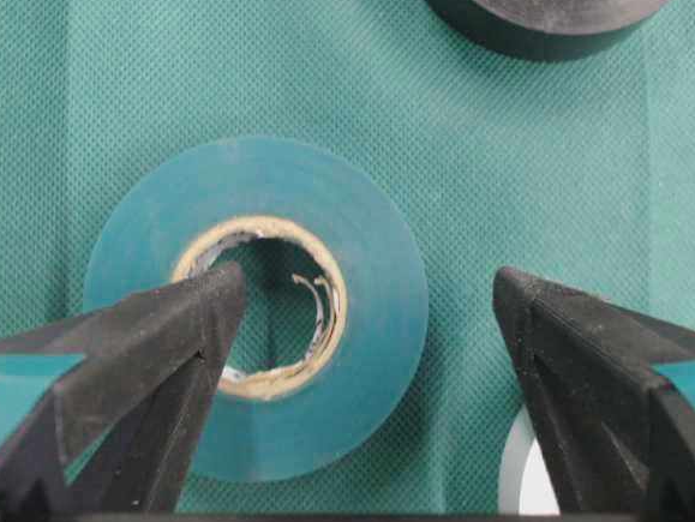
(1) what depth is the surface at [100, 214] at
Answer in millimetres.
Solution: 169 mm.
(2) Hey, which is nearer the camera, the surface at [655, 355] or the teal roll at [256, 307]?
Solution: The surface at [655, 355].
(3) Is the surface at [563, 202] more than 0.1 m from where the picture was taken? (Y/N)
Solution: Y.
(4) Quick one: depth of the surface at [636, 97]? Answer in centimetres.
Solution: 17.7 cm.
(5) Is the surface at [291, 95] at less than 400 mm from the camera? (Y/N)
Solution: Y.
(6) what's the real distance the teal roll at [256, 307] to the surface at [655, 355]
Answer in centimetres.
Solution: 8.7 cm.
